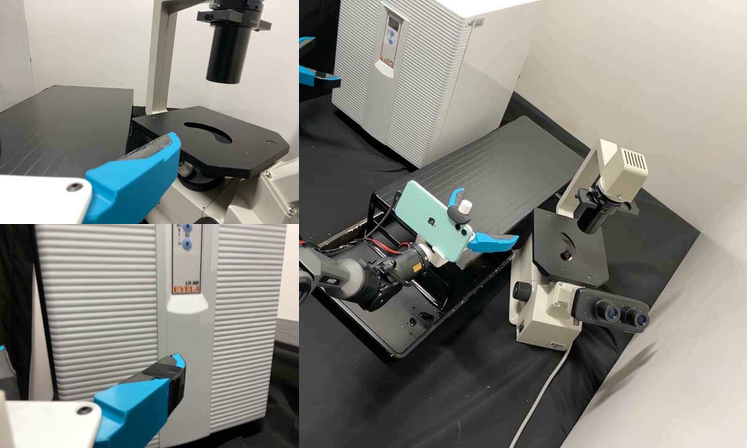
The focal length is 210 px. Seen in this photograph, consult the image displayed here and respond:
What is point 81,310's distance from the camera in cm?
22.9

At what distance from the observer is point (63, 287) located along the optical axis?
0.721 ft

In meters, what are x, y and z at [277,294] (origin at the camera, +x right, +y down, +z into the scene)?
(0.191, -0.060, 0.312)

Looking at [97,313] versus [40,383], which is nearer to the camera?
[97,313]

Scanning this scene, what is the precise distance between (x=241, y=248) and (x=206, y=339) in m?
0.126

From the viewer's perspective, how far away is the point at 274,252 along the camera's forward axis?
0.294 m

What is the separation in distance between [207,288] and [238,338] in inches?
3.54

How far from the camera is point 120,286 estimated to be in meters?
0.236

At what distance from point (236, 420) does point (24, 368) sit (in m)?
0.827

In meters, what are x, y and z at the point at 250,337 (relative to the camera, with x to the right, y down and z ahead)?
(0.152, 0.004, 0.311)

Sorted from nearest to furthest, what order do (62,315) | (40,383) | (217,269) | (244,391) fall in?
(62,315), (217,269), (244,391), (40,383)

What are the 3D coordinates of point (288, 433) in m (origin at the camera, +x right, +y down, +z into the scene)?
(0.240, 0.169, 0.357)

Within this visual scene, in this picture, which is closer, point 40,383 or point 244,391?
point 244,391

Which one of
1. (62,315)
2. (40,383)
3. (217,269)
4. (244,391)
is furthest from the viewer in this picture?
(40,383)

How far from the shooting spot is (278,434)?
0.364 metres

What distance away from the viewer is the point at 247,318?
300mm

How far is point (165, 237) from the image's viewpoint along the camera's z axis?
0.239 m

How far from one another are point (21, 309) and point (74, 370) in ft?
2.341

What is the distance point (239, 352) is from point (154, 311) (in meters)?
0.148

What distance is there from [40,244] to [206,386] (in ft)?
0.868

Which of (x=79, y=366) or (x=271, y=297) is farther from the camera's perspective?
(x=271, y=297)

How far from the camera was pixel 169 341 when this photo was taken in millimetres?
267

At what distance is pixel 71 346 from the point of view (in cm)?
23.5
